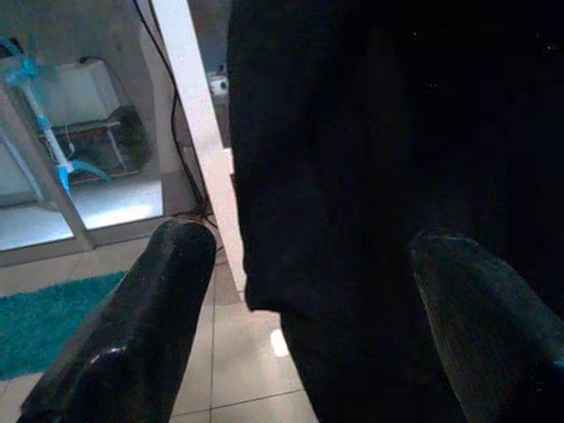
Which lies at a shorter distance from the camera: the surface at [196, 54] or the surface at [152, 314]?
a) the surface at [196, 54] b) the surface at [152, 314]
b

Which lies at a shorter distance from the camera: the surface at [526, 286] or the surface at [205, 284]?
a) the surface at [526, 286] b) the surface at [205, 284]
a

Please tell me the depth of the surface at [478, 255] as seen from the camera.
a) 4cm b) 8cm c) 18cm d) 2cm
b

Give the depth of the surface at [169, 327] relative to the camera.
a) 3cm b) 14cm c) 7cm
c

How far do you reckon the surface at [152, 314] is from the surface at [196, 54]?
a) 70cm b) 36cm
a

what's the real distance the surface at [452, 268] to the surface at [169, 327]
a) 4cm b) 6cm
b

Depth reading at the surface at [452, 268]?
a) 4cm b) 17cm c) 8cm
c

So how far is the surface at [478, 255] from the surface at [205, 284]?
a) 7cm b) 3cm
a

